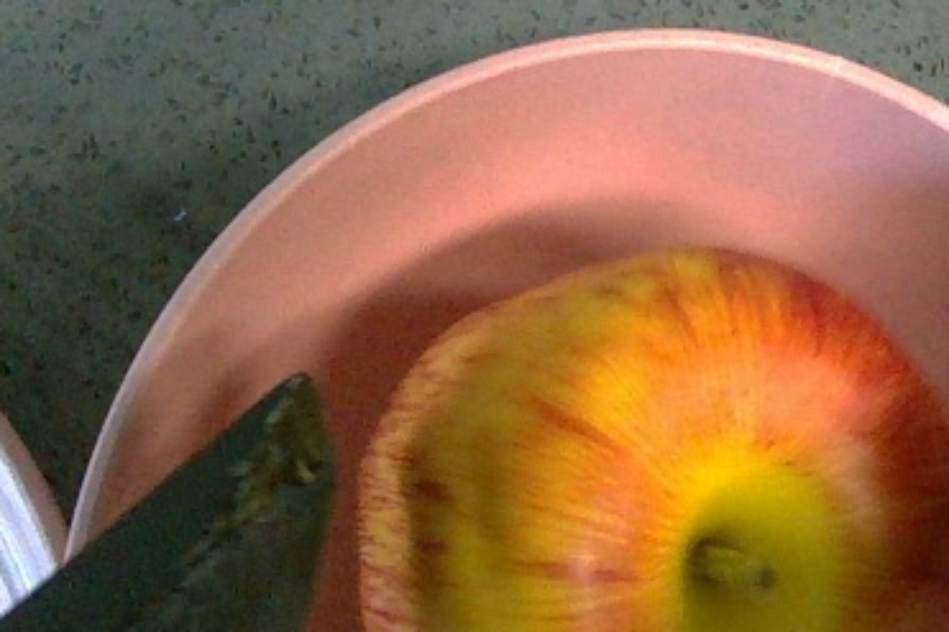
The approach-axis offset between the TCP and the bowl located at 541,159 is 4.4 cm.
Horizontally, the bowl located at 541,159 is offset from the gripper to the left.
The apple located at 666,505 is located 1.3 cm from the end effector's fingertips.
